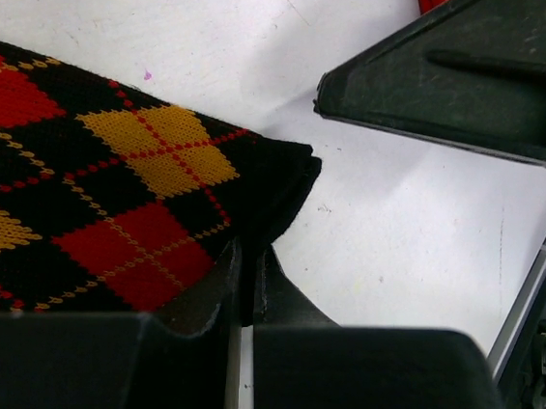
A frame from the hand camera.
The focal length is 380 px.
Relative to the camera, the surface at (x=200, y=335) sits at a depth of 5.7 cm.
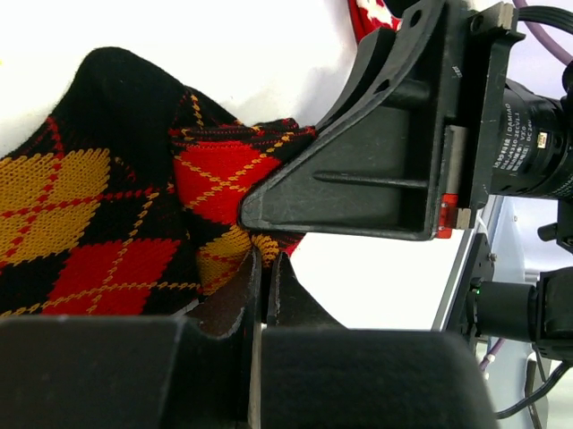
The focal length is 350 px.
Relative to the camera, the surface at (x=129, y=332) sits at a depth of 3.4 cm.
